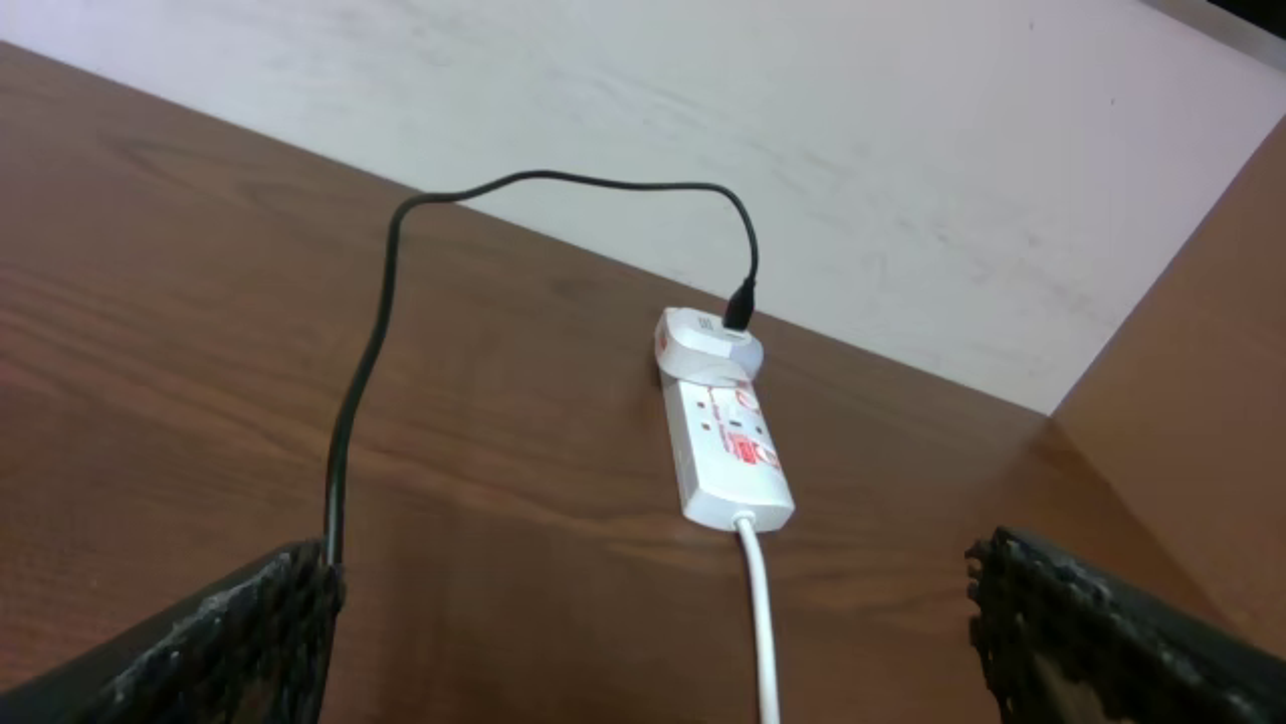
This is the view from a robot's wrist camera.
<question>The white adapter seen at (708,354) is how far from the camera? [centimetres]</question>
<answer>It's roughly 42.1 cm from the lens.</answer>
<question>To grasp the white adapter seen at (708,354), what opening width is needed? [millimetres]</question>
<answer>Approximately 46 mm.</answer>
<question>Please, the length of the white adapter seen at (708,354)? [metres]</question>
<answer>around 0.071 m</answer>
